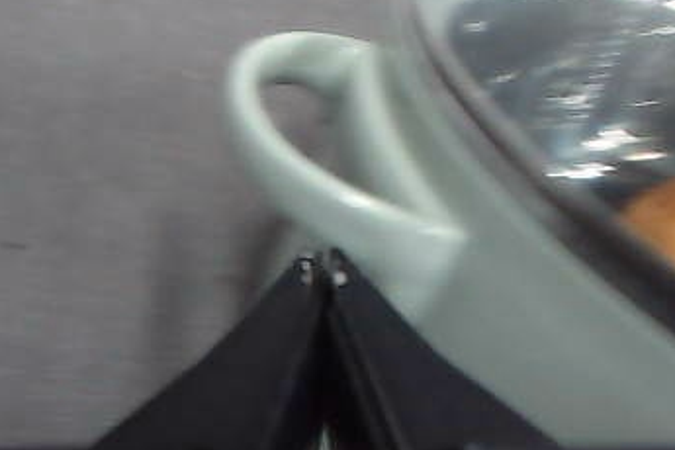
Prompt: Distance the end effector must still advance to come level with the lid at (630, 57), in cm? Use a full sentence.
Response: Measured along the approach axis, the fingertips are short of the lid at (630, 57) by 17.6 centimeters.

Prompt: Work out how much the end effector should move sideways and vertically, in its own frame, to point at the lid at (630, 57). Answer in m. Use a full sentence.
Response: To center the lid at (630, 57) on the tool axis, the gripper moves 0.106 meters to the right and 0.022 meters down.

